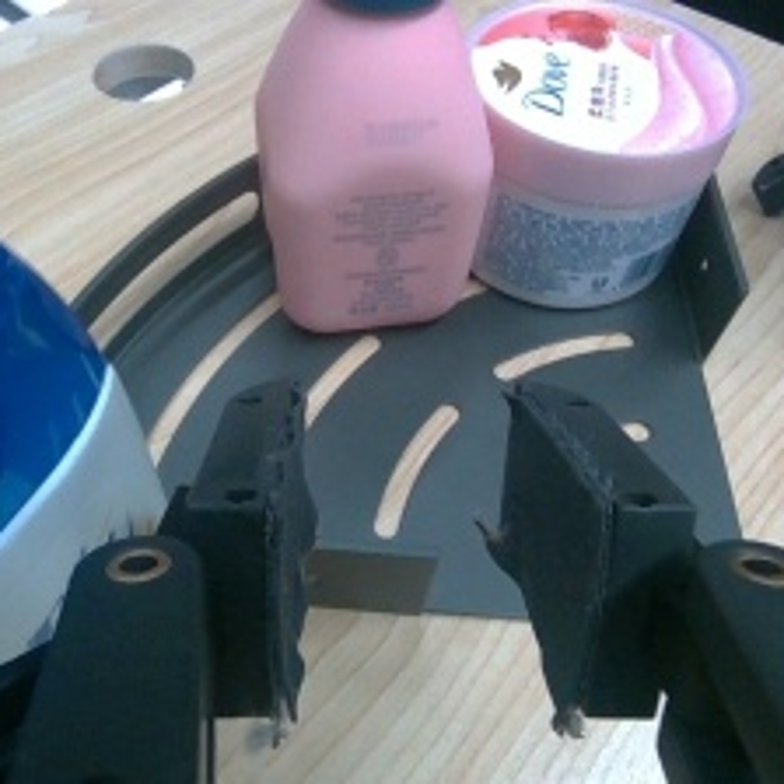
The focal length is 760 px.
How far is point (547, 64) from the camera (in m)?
0.257
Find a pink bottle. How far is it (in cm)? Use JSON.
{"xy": [369, 113], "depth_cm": 20.6}
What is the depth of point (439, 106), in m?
0.210
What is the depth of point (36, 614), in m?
0.075
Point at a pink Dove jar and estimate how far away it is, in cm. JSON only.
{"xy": [610, 89], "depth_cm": 25.0}
